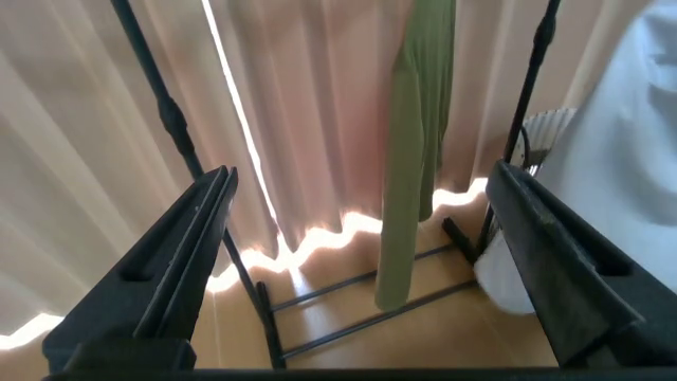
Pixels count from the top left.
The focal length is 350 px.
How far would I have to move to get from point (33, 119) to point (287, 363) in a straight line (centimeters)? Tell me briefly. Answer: approx 84.1 centimetres
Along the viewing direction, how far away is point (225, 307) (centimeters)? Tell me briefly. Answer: It's about 108.7 centimetres away.
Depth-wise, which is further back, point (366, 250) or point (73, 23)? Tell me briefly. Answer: Point (366, 250) is the farther one.
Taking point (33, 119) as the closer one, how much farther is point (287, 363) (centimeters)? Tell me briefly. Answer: Estimated 29.8 centimetres.
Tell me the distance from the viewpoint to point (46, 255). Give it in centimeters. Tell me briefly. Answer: That's 90.5 centimetres.
